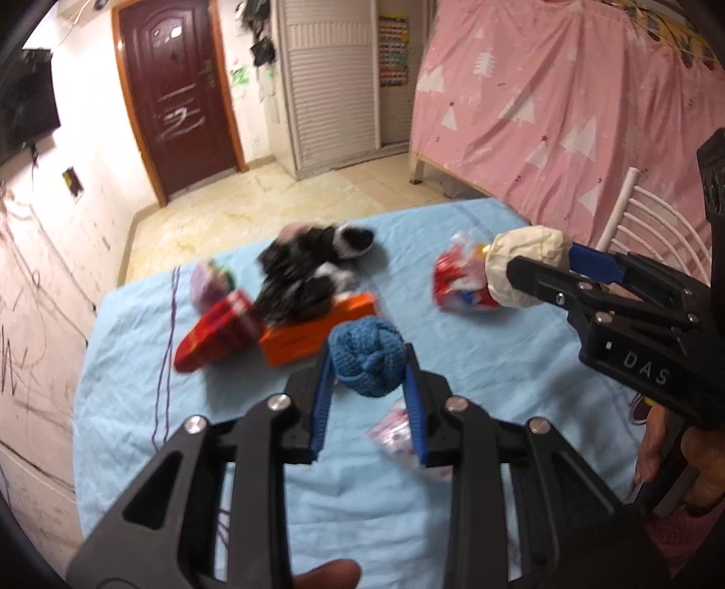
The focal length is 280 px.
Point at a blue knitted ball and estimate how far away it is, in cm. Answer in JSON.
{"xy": [365, 356], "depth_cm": 10.2}
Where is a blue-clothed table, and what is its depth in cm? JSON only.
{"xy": [136, 385], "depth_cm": 17.9}
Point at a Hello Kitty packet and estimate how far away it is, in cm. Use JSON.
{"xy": [399, 435], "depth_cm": 14.3}
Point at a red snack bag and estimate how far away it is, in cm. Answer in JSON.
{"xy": [458, 283], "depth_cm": 22.8}
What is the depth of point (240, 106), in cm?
183.3
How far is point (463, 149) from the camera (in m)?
1.417
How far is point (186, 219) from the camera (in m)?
1.776
